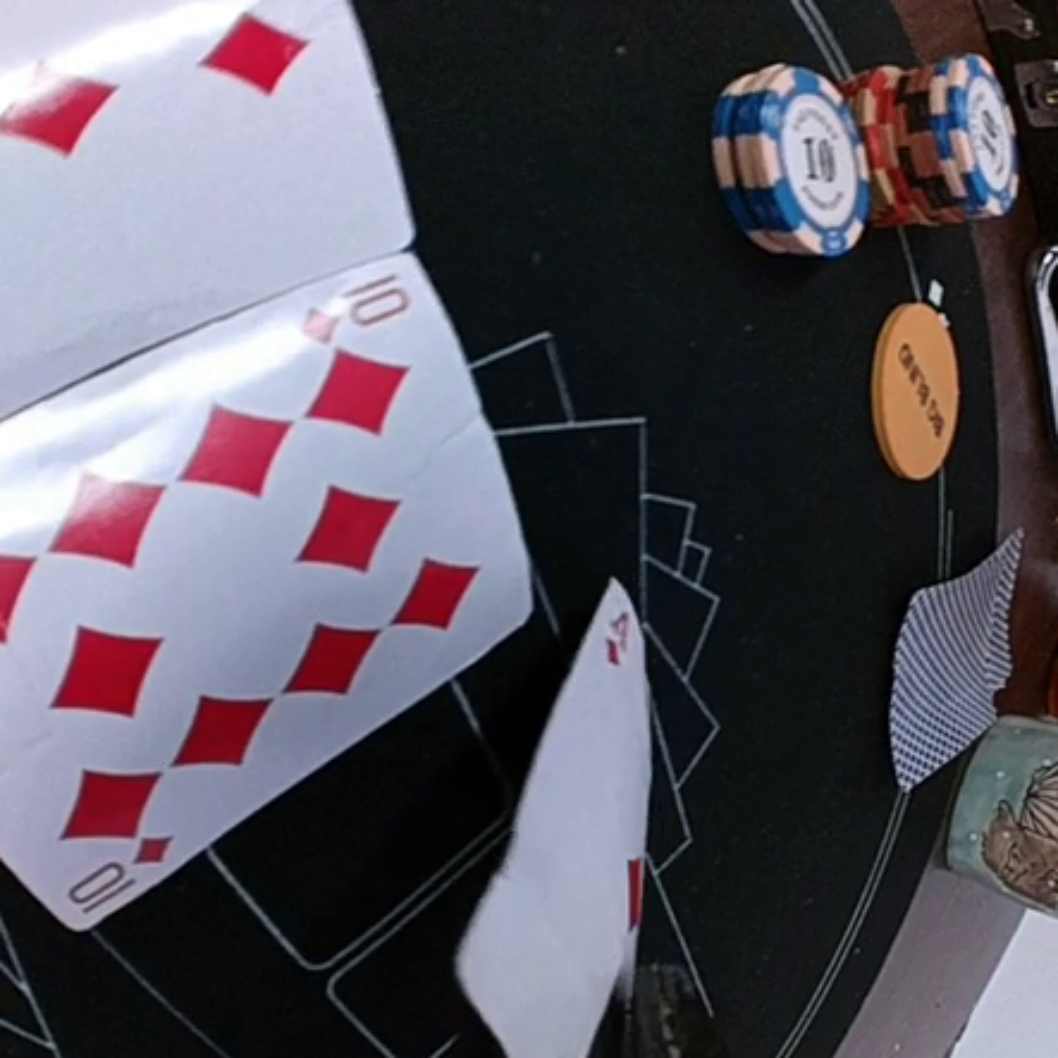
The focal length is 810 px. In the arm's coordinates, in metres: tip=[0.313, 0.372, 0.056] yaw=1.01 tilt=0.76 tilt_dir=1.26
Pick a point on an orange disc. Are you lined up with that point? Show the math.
Orange disc: at (913, 357)
Going straight down, the gripper lands at: (414, 869)
Error right in the image: about 0.152 m
Error up in the image: about 0.080 m
Image right, in the arm's axes = (cos(yaw), sin(yaw)) = (cos(1.01), sin(1.01)) = (0.532, 0.847)
Image up, in the arm's axes = (-sin(yaw), cos(yaw)) = (-0.847, 0.532)
Move = error right * image right + error up * image up = 0.152 * (0.532, 0.847) + 0.080 * (-0.847, 0.532) = (0.013, 0.171) m
Goal = tip + move = (0.313, 0.372) + (0.013, 0.171) = (0.326, 0.543) m
Distance to move = sqrt(0.013^2 + 0.171^2) = 0.171 m
Lined up (within 0.02 m)? 0.171 >= 0.02, so no
